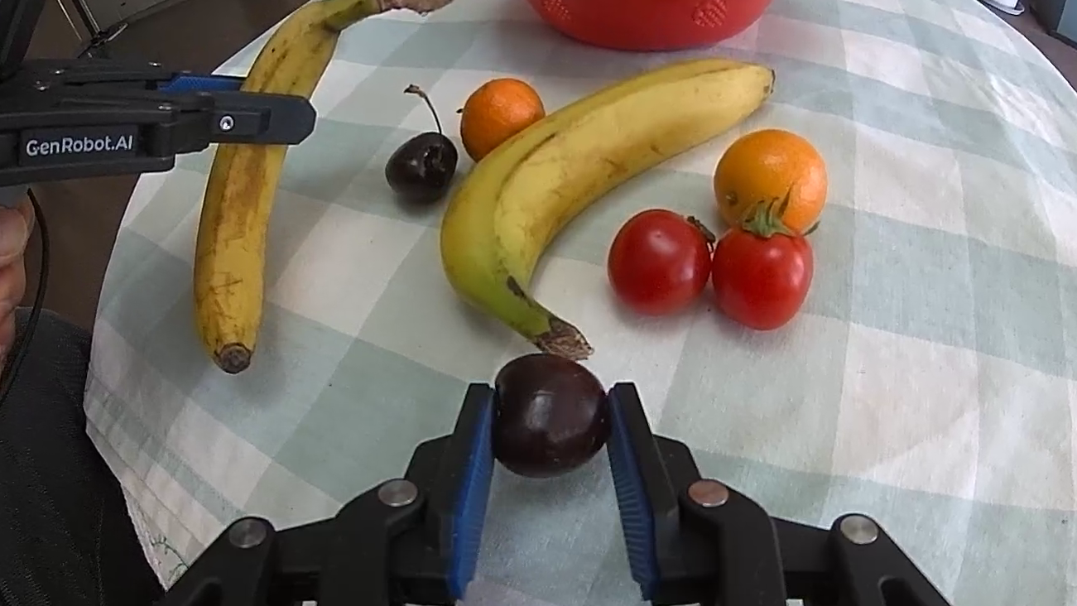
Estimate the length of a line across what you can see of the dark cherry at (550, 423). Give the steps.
Physical span: about 2.8 cm
Opposite edges: (550, 354), (550, 476)
Span in pixels = 476 - 354 = 122 px
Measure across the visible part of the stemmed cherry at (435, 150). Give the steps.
Physical span: about 2.3 cm
Opposite edges: (404, 142), (458, 156)
Span in pixels = sqrt((458 - 404)^2 + (156 - 142)^2) = 56 px
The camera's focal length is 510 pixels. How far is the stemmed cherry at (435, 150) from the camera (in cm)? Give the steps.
Distance from the camera = focal length * physical span / span in pixels = 510 * 2.3 / 56 = 20.9 cm
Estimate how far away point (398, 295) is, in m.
0.177
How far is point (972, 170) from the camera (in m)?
0.166
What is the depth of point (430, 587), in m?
0.061
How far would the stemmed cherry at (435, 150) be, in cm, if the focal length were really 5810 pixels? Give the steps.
Distance from the camera = focal length * physical span / span in pixels = 5810 * 2.3 / 56 = 238.6 cm
